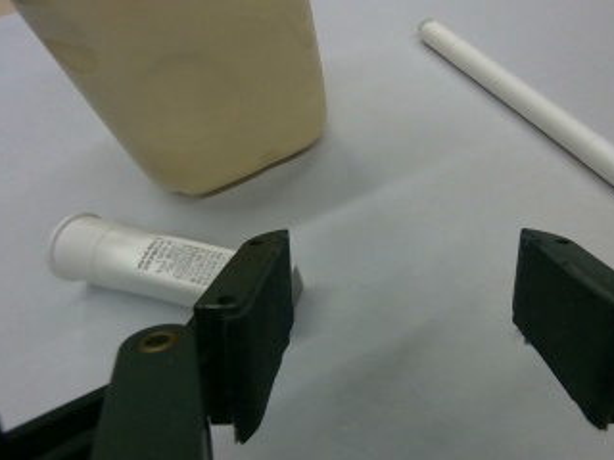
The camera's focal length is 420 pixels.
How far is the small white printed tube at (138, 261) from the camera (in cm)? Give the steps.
Physical size ~ 2.1 cm
Edges: (132, 290), (145, 232)
Size in the image = sqrt((145 - 132)**2 + (290 - 232)**2) = 59 px
Depth = focal length * physical size / size in the image = 420 * 2.1 / 59 = 14.9 cm
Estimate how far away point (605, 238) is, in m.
0.16
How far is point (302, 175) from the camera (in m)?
0.19
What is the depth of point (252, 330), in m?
0.07
